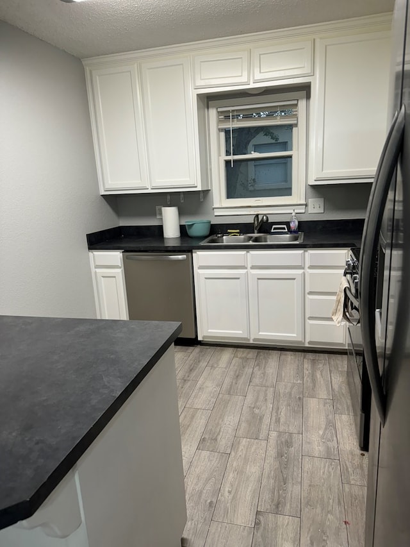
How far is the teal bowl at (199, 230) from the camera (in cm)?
333.0
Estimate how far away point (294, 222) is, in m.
3.184
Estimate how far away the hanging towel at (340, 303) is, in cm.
216.2
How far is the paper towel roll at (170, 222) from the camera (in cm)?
337.9
